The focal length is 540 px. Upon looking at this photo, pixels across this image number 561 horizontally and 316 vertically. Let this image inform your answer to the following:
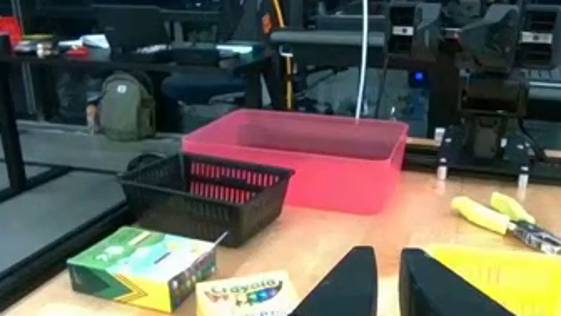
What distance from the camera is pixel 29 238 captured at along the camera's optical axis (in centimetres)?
252.8

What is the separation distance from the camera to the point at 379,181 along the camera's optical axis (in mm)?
590

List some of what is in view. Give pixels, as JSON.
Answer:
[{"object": "thin slit", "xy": [389, 308]}]

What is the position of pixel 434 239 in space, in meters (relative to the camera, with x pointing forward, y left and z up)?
(0.549, -0.162, -0.086)

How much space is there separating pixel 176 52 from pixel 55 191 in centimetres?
137.1

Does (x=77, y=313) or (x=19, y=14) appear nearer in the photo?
(x=77, y=313)

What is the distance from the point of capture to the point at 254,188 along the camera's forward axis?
0.62 meters

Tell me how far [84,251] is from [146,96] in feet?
11.45

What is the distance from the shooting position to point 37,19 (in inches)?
172.32

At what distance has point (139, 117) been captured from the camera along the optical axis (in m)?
3.82

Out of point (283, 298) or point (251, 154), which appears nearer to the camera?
point (283, 298)

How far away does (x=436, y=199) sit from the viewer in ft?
2.13

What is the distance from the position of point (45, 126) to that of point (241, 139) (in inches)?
157.86

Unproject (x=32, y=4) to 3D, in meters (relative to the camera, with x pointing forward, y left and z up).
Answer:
(4.344, 1.873, 1.166)

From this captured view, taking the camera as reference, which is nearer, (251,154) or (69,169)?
(251,154)

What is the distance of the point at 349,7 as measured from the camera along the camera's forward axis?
1312 mm

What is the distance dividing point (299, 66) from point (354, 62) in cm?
20.6

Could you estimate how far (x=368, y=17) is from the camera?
1124 millimetres
